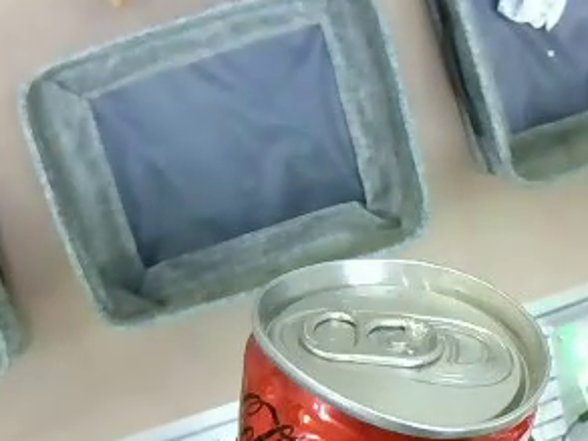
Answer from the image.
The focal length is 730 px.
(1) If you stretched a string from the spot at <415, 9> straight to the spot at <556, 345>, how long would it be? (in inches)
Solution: 18.4
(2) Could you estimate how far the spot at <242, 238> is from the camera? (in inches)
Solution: 25.3
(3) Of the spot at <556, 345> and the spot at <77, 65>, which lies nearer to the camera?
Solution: spot at <77, 65>
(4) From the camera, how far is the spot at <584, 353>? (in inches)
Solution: 33.8
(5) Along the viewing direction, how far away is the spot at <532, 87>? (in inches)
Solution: 25.2
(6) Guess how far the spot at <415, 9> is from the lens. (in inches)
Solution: 24.5
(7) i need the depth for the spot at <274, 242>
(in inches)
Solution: 25.3
